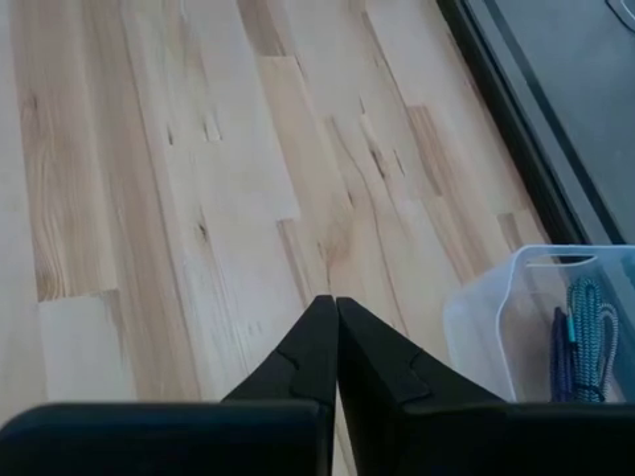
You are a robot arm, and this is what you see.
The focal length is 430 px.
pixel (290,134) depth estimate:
13.5 in
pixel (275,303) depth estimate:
11.3 in
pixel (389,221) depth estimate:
13.6 in
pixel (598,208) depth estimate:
71.8 in
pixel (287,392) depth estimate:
2.4 in
